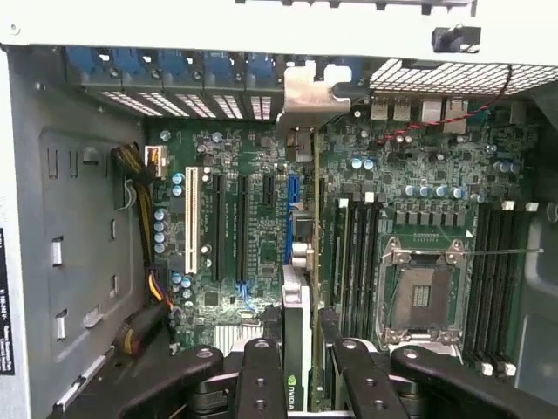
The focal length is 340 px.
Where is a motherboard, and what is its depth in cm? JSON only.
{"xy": [421, 207], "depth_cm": 29.1}
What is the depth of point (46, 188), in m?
0.158
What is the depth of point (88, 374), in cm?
19.5
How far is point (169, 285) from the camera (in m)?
0.289
